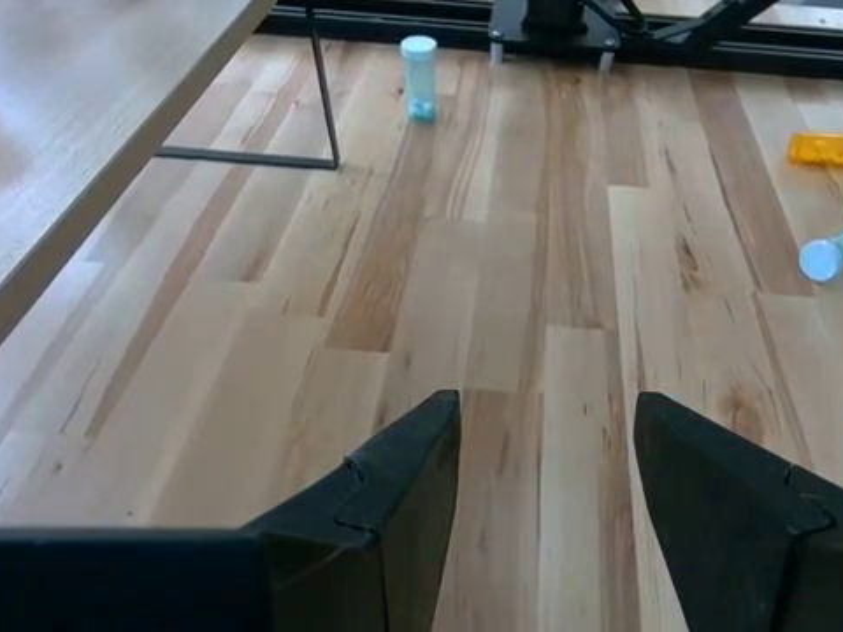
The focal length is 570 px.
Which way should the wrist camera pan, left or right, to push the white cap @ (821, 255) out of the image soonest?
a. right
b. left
b.
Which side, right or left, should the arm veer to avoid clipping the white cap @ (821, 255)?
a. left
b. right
a.
